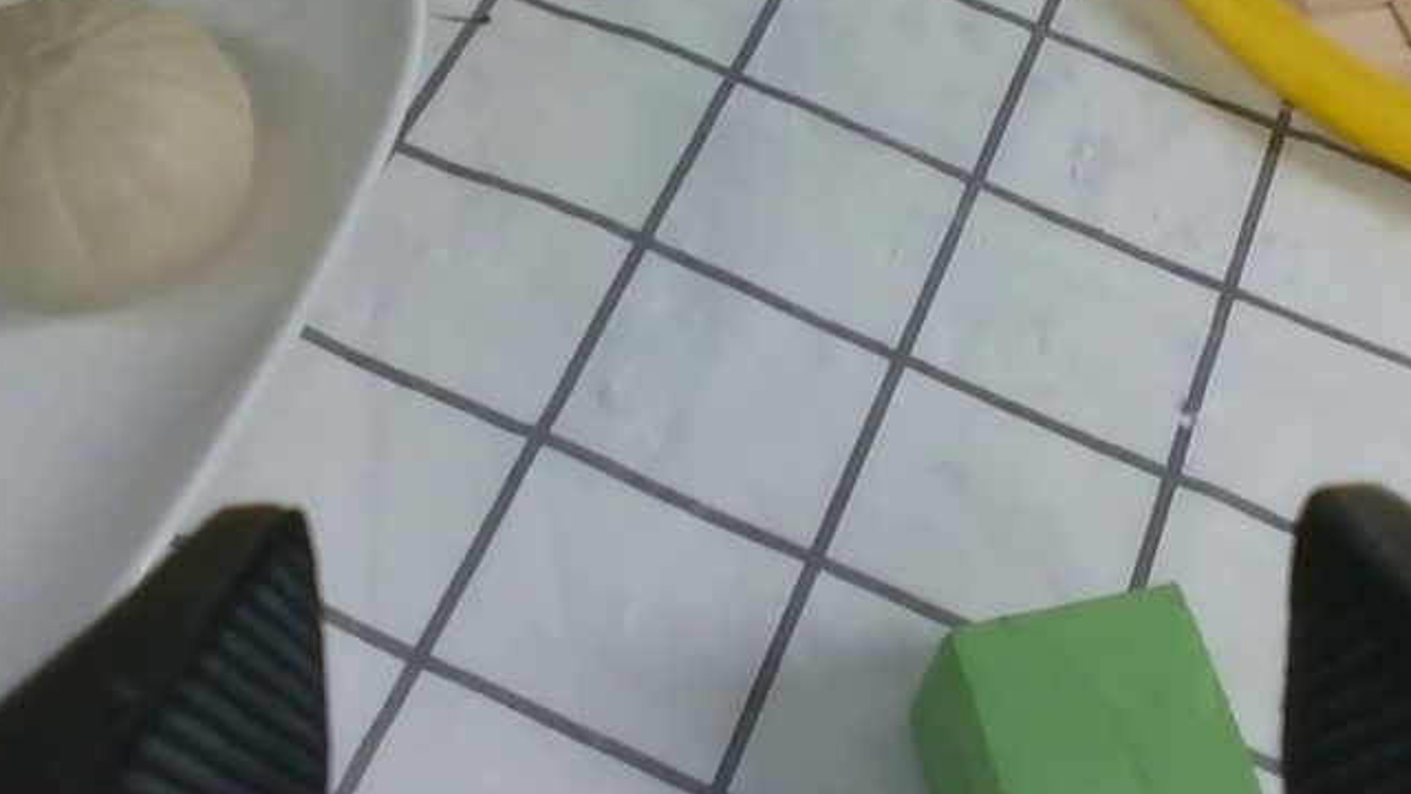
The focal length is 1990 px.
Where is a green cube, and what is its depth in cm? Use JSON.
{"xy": [1074, 722], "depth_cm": 26.6}
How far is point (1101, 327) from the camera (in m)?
0.345
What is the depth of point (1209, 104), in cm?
37.7
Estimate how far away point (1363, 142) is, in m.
0.366
